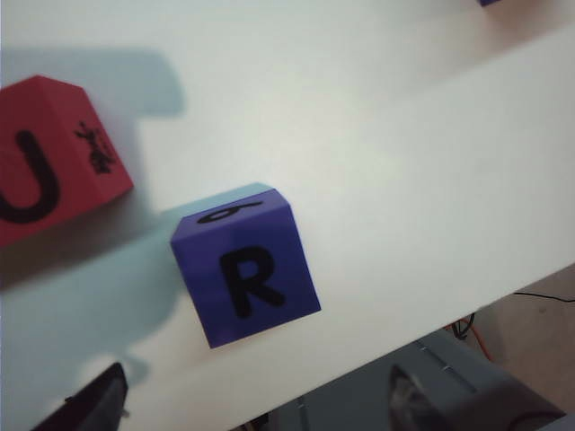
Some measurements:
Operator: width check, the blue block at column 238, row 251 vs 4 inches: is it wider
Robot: Nope.
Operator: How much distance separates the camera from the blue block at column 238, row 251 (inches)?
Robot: Approx. 6.6 inches.
